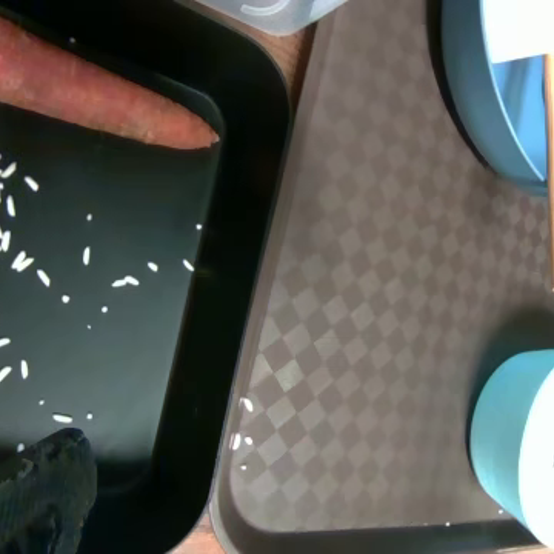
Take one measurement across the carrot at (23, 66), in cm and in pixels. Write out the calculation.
Physical span: about 2.2 cm
Endpoints: (12, 104), (32, 36)
Span in the image = sqrt((32 - 12)^2 + (104 - 36)^2) = 71 px
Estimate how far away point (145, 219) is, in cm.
19.4
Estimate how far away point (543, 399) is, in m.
0.271
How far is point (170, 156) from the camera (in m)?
0.198
